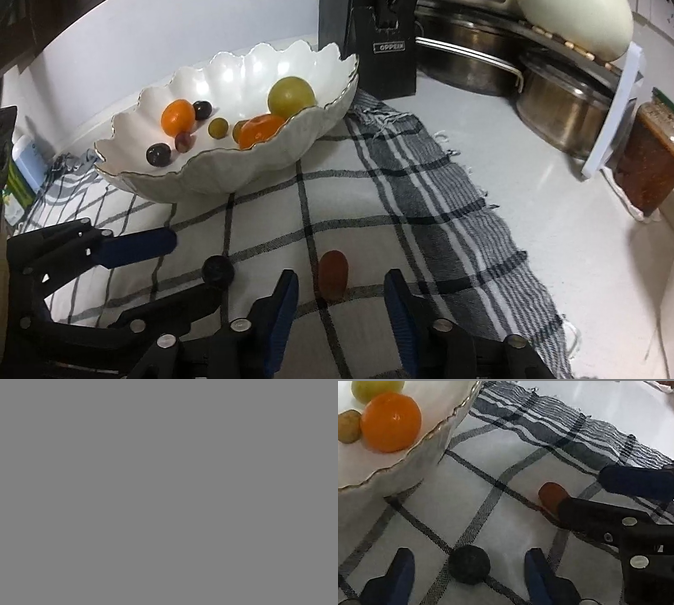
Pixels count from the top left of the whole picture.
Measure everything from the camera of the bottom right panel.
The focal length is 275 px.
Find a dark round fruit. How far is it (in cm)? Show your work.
Pixel: (470, 565)
Edge pixels: (447, 558), (490, 570)
Size in pixels = √((490 - 447)² + (570 - 558)²) = 45 px
Physical size ≈ 2.3 cm
Depth = focal length × physical size / size in pixels = 275 × 2.3 / 45 = 14.1 cm
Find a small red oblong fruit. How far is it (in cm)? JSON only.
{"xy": [551, 493], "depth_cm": 17.3}
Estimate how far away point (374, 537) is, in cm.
15.7
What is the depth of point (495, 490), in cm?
18.7
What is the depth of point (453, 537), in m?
0.16
